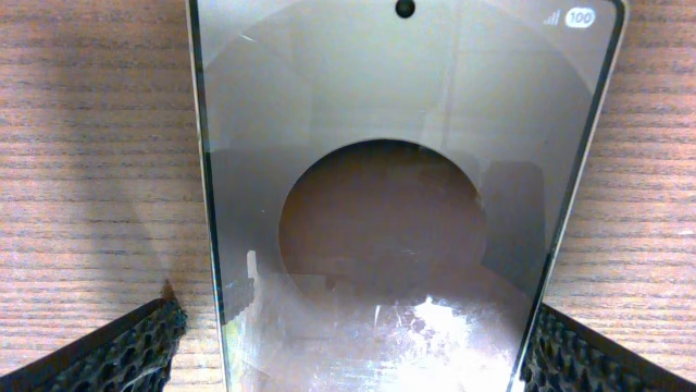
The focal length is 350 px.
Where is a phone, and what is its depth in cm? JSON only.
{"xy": [397, 113], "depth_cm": 7.7}
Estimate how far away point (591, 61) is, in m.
0.073
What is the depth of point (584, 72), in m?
0.074
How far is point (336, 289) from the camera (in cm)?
9.3
